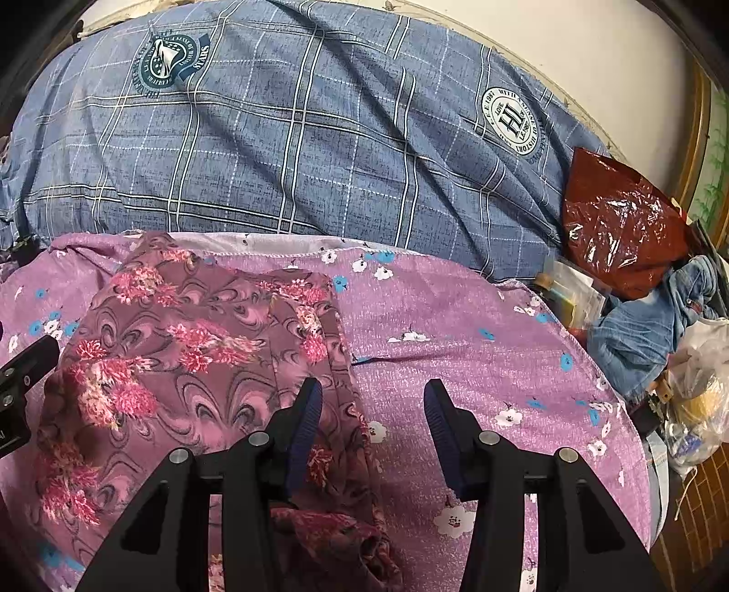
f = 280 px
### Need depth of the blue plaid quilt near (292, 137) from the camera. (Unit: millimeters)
287 mm.

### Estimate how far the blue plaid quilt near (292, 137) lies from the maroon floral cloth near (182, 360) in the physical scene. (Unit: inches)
11.1 in.

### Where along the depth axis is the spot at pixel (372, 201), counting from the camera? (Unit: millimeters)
333 mm.

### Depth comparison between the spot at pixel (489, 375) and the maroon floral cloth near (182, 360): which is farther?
The spot at pixel (489, 375).

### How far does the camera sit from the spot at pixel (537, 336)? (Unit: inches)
13.2 in.

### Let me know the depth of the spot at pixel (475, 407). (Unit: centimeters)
21.6 cm.

